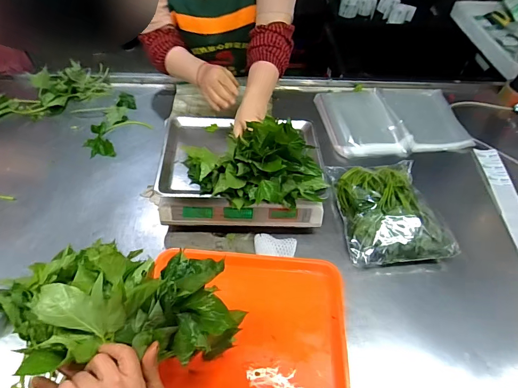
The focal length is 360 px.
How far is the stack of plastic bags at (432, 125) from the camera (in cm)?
93.5
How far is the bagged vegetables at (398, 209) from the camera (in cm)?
79.5
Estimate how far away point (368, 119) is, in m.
1.000
